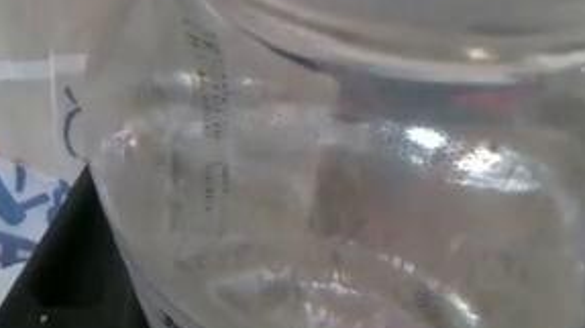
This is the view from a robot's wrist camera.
Relative to the camera, pixel (88, 13) sits at a depth of 310 millimeters.
The picture puts pixel (35, 86) at a depth of 276 millimeters.
Looking through the camera, pixel (68, 39) is about 298 millimeters away.
The camera is separated from pixel (5, 92) by 265 millimeters.
The estimated depth of pixel (13, 180) from the camera is 237 millimeters.
As the crow flies, pixel (35, 86) to pixel (68, 39) is 33 millimeters.
The segment joining pixel (88, 13) and pixel (5, 92) has a length of 65 millimeters.
